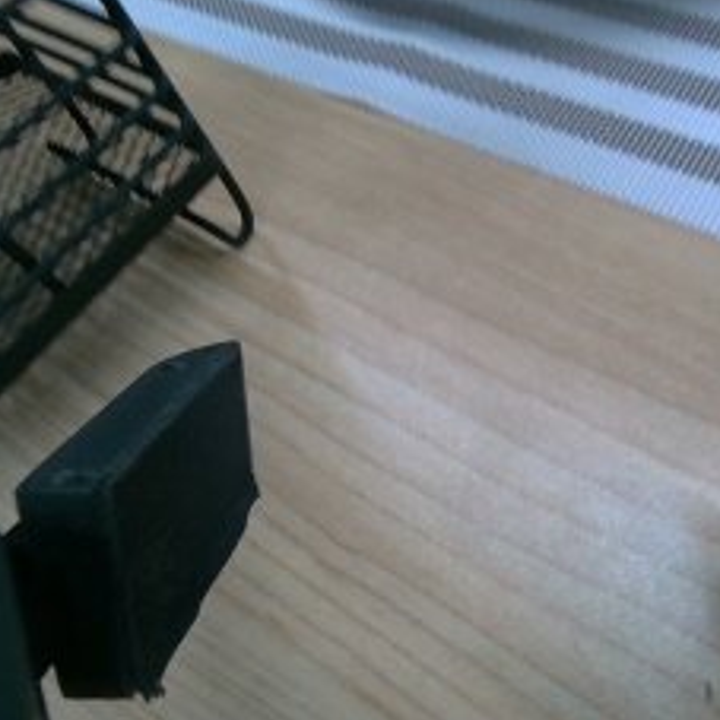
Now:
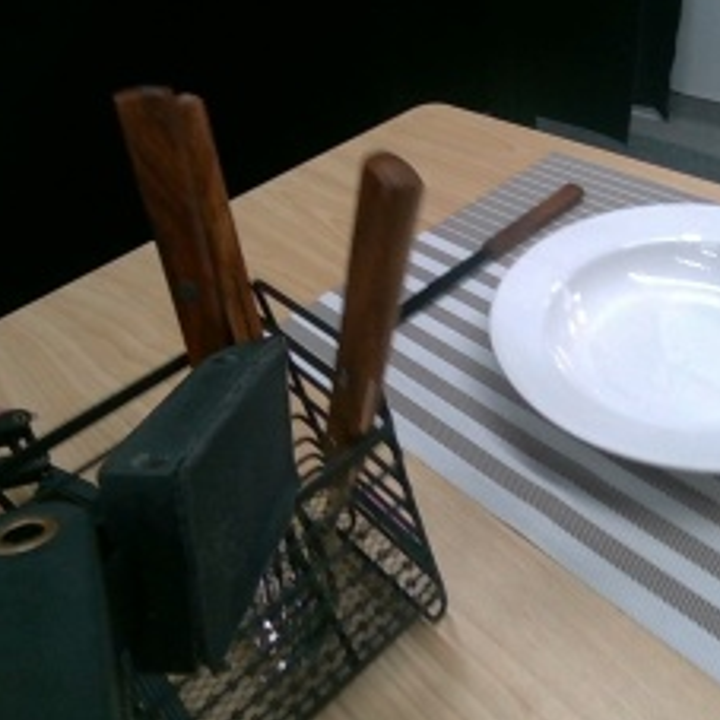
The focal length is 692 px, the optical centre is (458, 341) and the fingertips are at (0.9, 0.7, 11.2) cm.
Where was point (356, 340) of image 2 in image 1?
out of view
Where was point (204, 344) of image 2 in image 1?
out of view
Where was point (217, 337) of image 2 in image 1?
out of view
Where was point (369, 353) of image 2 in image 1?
out of view
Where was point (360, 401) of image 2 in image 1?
out of view
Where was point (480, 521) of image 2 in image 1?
[295, 103]
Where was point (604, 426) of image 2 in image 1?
out of view
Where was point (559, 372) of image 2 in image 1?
out of view
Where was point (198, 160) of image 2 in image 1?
out of view
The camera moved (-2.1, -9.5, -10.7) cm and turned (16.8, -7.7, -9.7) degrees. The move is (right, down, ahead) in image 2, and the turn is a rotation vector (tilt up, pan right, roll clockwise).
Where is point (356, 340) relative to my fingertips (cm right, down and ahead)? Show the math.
Match in image 1: out of view, so can't triangulate
Estimated depth ≈ 17.2 cm
Right of the camera = (x - centre x) * depth / focal length = (356 - 458) * 17.2 / 692 = -2.5 cm
Down from the camera = (y - centre y) * depth / focal length = (340 - 341) * 17.2 / 692 = 0.0 cm
Offset = (right, down, depth) - fingertips = (-2.5, 0.0, 17.2) - (0.9, 0.7, 11.2) = (-3.4, -0.7, 6.0) cm
Would closing now pinch that exact spot? no
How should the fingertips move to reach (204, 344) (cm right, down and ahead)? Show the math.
Match in image 1: out of view, so can't triangulate
Estimated depth ≈ 22.6 cm
Right of the camera = (x - centre x) * depth / focal length = (204 - 458) * 22.6 / 692 = -8.3 cm
Down from the camera = (y - centre y) * depth / focal length = (344 - 341) * 22.6 / 692 = 0.1 cm
Offset = (right, down, depth) - fingertips = (-8.3, 0.1, 22.6) - (0.9, 0.7, 11.2) = (-9.2, -0.6, 11.4) cm
Would closing now pinch that exact spot? no
